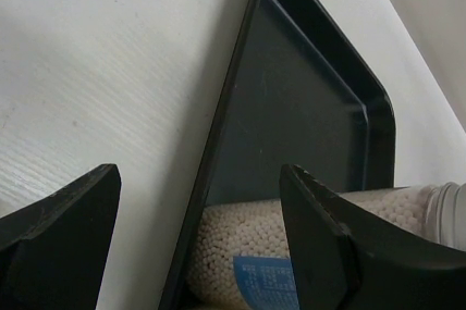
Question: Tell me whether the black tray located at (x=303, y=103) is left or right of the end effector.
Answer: Right.

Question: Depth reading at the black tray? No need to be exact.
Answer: 367 mm.

